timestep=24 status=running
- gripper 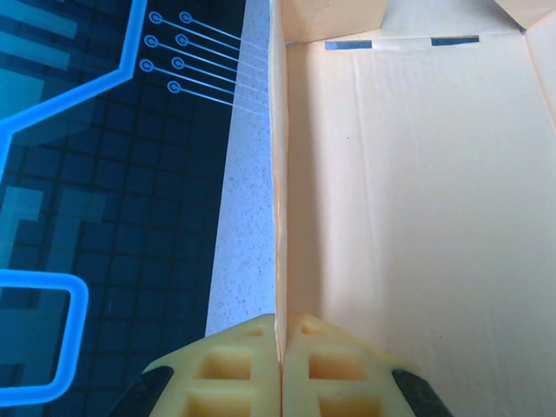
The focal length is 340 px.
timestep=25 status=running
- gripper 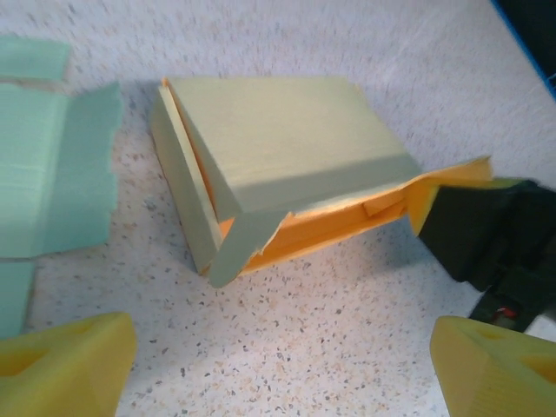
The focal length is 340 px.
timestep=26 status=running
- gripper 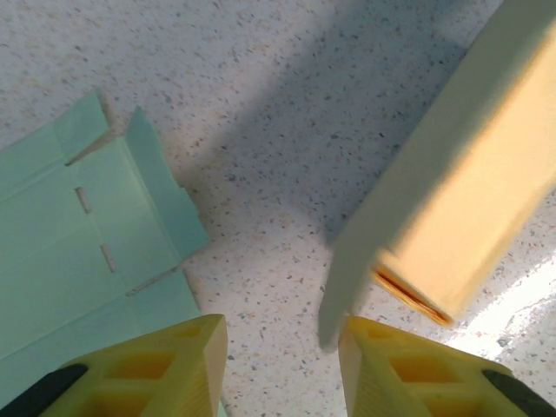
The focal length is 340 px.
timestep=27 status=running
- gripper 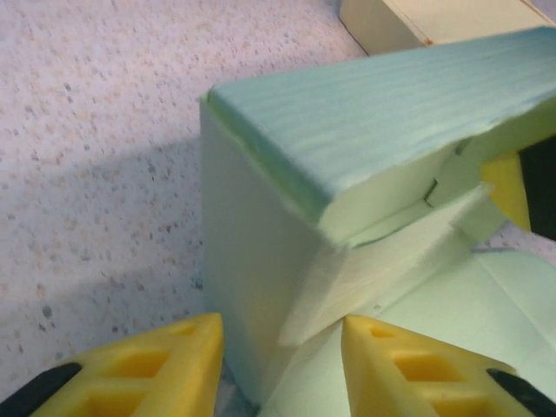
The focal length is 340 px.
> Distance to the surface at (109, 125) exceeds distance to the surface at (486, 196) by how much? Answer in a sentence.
The depth of the surface at (109, 125) exceeds that of the surface at (486, 196) by 3.2 cm.
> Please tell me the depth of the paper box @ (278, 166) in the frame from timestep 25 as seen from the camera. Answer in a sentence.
The z-distance from the camera to the paper box @ (278, 166) in the frame from timestep 25 is 17.6 cm.
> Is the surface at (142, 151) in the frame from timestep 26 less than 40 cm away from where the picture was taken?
Yes.
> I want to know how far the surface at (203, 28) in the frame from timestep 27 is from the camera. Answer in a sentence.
From where the picture was taken, the surface at (203, 28) in the frame from timestep 27 is about 26.7 cm away.
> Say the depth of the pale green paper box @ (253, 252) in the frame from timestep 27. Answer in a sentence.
The pale green paper box @ (253, 252) in the frame from timestep 27 sits 7.3 cm from the camera.
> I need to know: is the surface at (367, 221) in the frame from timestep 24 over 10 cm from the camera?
Yes.
